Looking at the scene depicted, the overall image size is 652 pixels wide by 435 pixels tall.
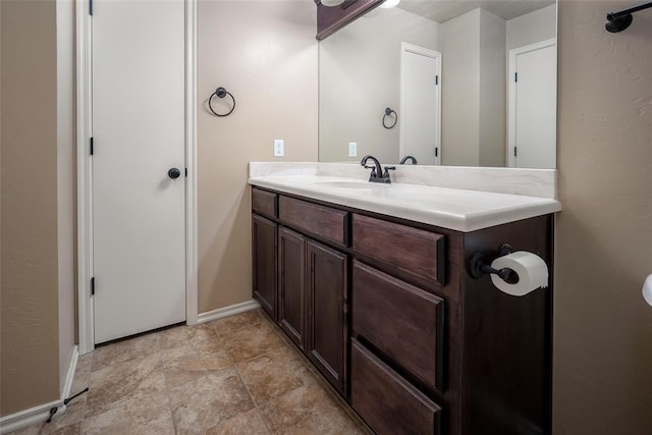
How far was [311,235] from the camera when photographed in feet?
4.86

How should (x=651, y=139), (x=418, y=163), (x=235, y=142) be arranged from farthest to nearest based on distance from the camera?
(x=235, y=142), (x=418, y=163), (x=651, y=139)

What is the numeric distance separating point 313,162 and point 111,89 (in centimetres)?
125

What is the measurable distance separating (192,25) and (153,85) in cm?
41

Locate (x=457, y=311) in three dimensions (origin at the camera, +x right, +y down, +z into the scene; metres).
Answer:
(0.32, 0.23, 0.83)

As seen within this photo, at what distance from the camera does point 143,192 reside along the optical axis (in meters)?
1.87

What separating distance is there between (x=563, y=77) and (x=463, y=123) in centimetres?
45

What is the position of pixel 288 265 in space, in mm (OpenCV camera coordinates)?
(-186, 239, 1704)

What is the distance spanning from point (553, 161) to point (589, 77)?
0.26m

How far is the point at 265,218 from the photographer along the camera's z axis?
201cm

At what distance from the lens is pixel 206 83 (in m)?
1.99

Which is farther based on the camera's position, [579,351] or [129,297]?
[129,297]

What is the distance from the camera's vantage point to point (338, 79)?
2332 millimetres

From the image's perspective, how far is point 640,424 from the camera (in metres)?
0.97

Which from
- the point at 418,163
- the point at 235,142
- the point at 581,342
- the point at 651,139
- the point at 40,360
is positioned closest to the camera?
the point at 651,139

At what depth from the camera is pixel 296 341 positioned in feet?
5.35

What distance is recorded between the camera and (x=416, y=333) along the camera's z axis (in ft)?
3.04

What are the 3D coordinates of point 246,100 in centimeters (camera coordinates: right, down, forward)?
(-50, -73, 214)

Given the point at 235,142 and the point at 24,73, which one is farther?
the point at 235,142

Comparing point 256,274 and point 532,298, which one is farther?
point 256,274

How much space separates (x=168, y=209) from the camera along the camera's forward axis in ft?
6.41

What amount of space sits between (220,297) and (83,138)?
1.15 m

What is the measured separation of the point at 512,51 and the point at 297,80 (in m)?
1.43
